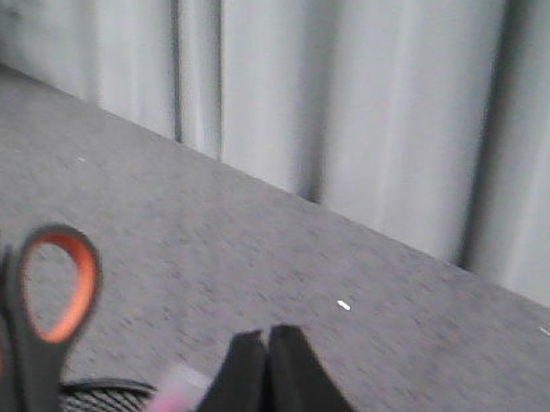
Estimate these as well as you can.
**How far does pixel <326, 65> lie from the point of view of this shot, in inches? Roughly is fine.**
Approx. 22 inches

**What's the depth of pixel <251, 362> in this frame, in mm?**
Approx. 97 millimetres

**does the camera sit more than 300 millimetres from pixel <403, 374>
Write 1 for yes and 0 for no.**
1

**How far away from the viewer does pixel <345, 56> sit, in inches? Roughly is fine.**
Approx. 22 inches

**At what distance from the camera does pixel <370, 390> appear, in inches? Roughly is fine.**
Approx. 15 inches

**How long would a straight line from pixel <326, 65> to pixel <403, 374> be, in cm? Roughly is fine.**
Approx. 29 centimetres

